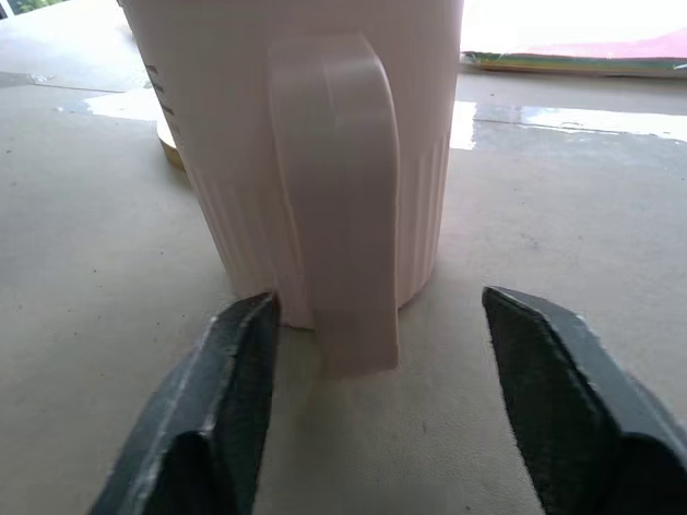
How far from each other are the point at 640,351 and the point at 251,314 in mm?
104

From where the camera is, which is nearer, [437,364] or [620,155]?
[437,364]

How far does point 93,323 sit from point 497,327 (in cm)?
12.3

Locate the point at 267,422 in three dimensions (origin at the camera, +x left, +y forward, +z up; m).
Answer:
(0.016, 0.087, -0.034)

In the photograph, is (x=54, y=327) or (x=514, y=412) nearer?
(x=514, y=412)

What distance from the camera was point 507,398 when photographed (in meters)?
0.090

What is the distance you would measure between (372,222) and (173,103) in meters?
0.051

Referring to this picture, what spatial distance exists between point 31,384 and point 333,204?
0.111 meters

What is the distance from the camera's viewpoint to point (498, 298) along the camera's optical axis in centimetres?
9.2

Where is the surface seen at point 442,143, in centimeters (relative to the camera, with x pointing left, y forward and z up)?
(-2.5, 10.9, 2.9)

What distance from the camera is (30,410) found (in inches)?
4.57

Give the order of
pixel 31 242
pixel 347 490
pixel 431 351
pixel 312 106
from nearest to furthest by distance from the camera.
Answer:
pixel 312 106
pixel 347 490
pixel 431 351
pixel 31 242

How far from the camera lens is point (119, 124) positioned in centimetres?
25.6

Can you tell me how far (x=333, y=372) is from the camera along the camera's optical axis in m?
0.113

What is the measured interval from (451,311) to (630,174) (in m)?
0.118

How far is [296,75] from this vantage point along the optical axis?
0.236 ft

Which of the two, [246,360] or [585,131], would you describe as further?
[585,131]

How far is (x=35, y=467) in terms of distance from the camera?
4.10 inches

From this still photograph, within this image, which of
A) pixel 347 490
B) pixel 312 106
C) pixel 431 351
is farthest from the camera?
pixel 431 351

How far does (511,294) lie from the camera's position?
0.091 m

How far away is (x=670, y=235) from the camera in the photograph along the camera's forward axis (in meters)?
0.153

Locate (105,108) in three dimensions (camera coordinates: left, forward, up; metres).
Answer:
(0.155, 0.276, 0.097)

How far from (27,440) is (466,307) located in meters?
0.126
